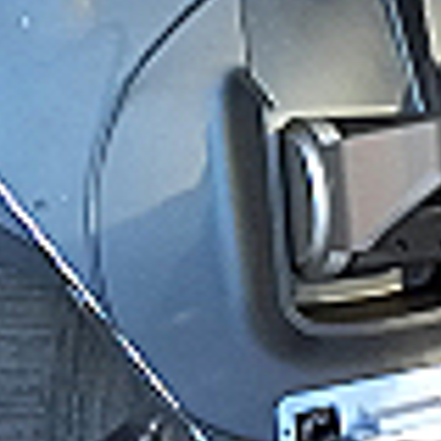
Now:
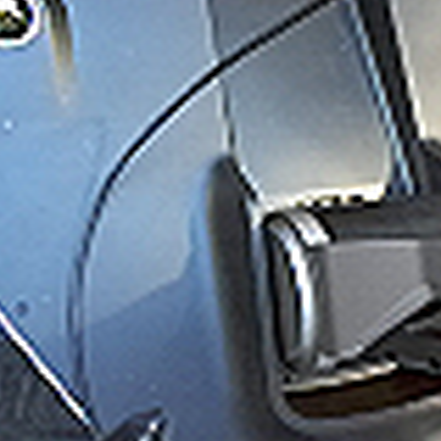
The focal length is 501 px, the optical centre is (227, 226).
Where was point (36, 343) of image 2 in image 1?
[52, 236]
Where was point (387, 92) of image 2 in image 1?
[404, 21]
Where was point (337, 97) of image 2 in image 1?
[353, 21]
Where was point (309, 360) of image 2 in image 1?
[320, 259]
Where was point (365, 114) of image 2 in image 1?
[381, 41]
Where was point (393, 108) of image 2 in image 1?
[410, 40]
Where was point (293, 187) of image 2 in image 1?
[308, 103]
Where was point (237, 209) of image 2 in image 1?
[253, 117]
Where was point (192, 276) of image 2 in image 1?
[208, 182]
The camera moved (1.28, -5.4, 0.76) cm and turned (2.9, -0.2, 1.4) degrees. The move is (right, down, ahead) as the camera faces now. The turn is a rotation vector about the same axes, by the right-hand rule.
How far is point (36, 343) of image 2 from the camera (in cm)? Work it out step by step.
Same point in image 1: (52, 236)
Lens distortion: small
Without the rotation = (52, 236) rotated by (-2.9, 0.2, -1.4) degrees = (54, 266)
Parallax in y = 266 - 343 = -77 px
Pixels from centre = 266 - 226 = 40 px
Depth = (focal length · move down - pixels from centre · move ahead) / parallax = (501 · (-5.4) - 40 · 0.76) / (-77) = (-2705.4 - 30.4) / (-77) = -2735.8 / (-77) = 35.5 cm
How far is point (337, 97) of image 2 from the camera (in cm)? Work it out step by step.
Same point in image 1: (353, 21)
Lens distortion: small
Without the rotation = (353, 21) rotated by (-2.9, 0.2, -1.4) degrees = (348, 47)
Parallax in y = 47 - 97 = -50 px
Pixels from centre = 47 - 226 = -179 px
Depth = (focal length · move down - pixels from centre · move ahead) / parallax = (501 · (-5.4) - (-179) · 0.76) / (-50) = (-2705.4 - (-136.04)) / (-50) = -2569.36 / (-50) = 51.4 cm
